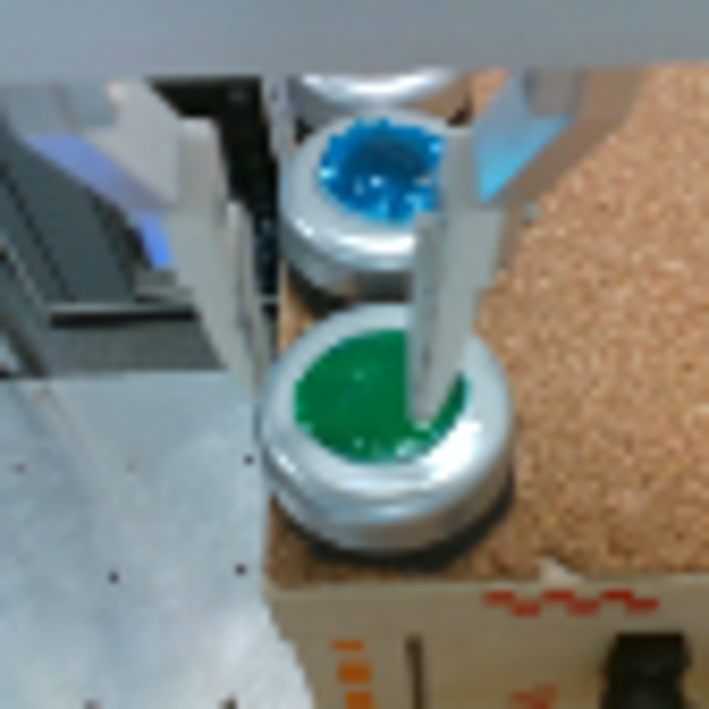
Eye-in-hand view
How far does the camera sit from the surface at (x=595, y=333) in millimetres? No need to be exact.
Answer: Somewhere near 279 mm.
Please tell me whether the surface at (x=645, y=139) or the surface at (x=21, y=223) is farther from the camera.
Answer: The surface at (x=21, y=223) is farther.
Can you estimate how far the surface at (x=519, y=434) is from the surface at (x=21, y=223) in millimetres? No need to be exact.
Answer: Around 1552 mm, point to point.
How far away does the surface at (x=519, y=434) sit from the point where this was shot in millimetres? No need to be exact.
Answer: 260 mm, roughly.
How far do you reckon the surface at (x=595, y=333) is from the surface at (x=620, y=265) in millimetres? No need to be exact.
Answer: Looks like 30 mm.
